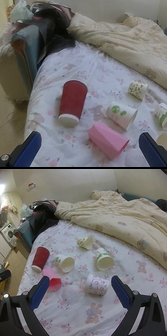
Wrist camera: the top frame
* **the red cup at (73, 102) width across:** 7.1cm
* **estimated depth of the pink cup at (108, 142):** 25.4cm
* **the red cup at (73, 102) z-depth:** 32.8cm
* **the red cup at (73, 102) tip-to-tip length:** 14.4cm
